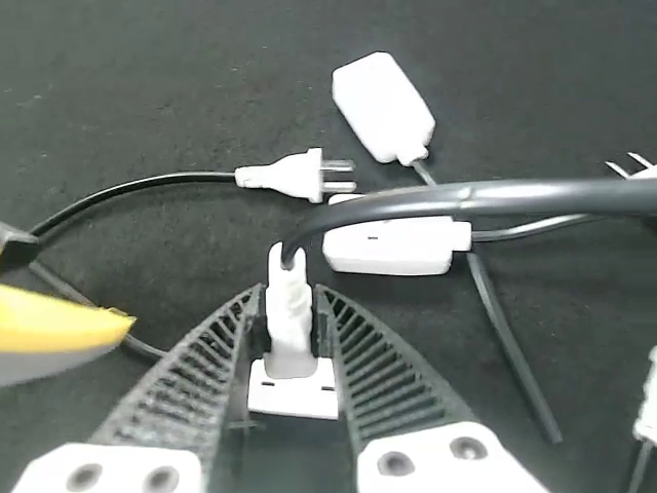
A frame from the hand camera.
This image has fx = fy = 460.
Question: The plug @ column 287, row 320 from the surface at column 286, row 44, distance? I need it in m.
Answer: 0.205

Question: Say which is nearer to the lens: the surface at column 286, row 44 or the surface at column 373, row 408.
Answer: surface at column 373, row 408

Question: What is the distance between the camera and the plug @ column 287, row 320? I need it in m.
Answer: 0.123

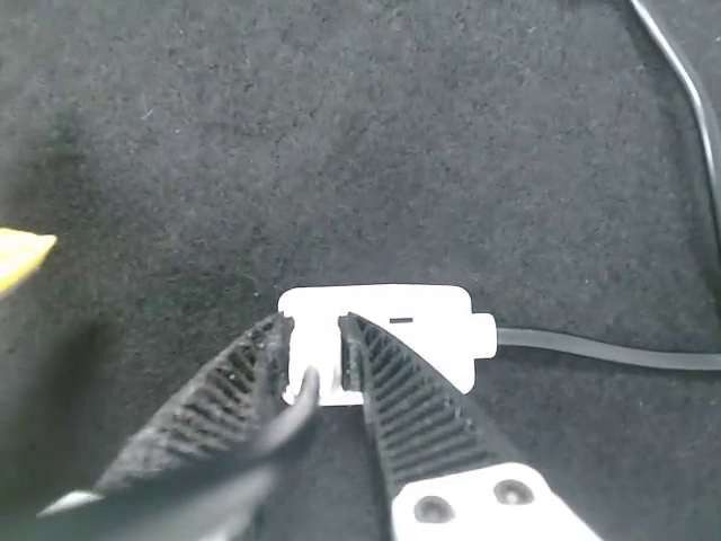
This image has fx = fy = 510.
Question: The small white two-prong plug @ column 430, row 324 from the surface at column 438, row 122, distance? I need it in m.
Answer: 0.057

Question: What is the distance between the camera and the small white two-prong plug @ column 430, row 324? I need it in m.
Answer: 0.137

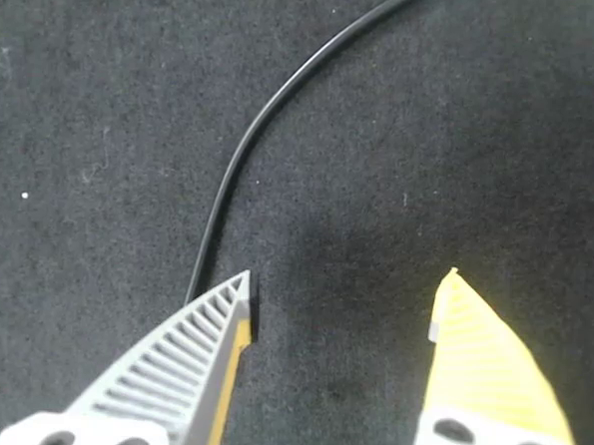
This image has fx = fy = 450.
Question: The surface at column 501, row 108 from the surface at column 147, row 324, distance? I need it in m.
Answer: 0.132

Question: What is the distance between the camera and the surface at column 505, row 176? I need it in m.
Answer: 0.141

